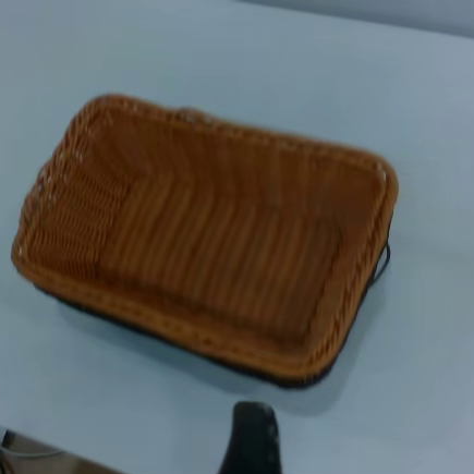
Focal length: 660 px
would the brown basket be more than 16 inches across
No
Could you estimate how far the brown basket is from the camera (inches)? Don't use digits.
Twenty-six inches
Please tell me how long the brown basket is. (Unit: inches) Don't use digits.
Twelve inches
